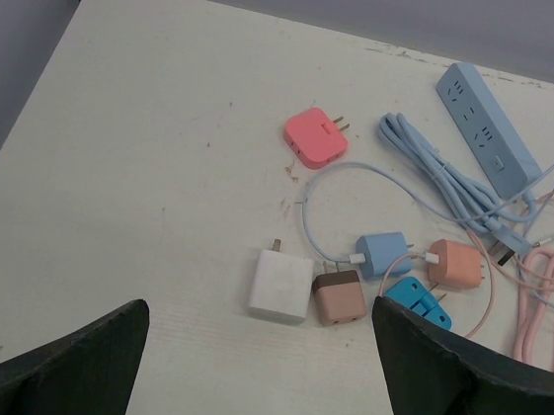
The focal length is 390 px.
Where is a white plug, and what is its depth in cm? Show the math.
Position in the image: (281, 284)
Opposite edges: (255, 275), (310, 288)
Size in the image = √((310 − 255)² + (288 − 275)²) = 57 px
Actual size ≈ 5.0 cm
Depth = focal length × actual size ÷ size in the image = 390 × 5.0 ÷ 57 = 34.2 cm
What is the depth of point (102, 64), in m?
0.446
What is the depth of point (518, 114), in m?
0.501
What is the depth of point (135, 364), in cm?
13.3
